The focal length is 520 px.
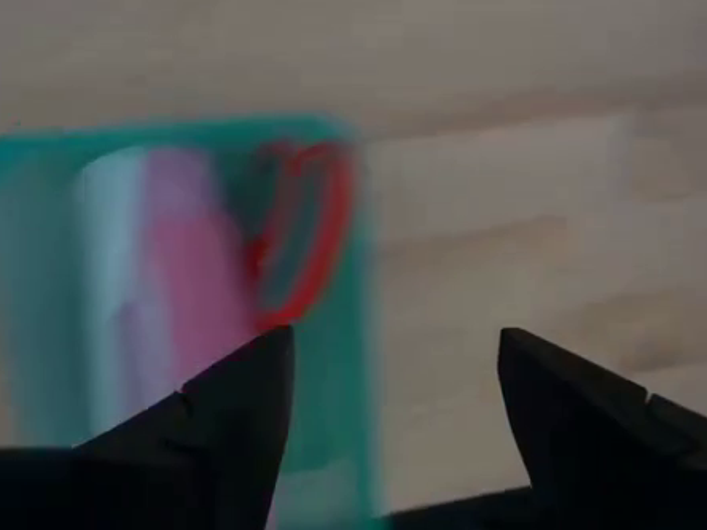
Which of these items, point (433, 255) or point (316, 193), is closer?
point (316, 193)

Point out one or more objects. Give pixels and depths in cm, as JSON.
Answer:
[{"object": "long pink box", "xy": [169, 292], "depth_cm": 19.1}]

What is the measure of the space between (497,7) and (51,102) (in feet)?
0.668

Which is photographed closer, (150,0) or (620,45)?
(150,0)

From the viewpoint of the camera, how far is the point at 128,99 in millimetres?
227

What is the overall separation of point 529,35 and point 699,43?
87mm

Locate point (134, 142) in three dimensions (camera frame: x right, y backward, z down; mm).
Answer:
(-99, -232, -55)

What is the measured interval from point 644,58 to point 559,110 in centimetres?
4.8

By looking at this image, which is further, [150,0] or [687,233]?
[687,233]

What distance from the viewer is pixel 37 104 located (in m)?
0.224

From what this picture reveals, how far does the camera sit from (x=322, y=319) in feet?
0.859

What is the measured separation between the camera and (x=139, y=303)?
19.2 cm

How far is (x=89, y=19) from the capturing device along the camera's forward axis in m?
0.218

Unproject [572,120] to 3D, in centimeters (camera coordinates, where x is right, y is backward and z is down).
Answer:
(10.7, -25.0, -7.1)

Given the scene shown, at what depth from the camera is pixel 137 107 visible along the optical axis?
0.229 metres

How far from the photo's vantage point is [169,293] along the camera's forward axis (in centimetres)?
19.1

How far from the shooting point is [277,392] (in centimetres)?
9.2

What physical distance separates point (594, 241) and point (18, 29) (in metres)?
0.286
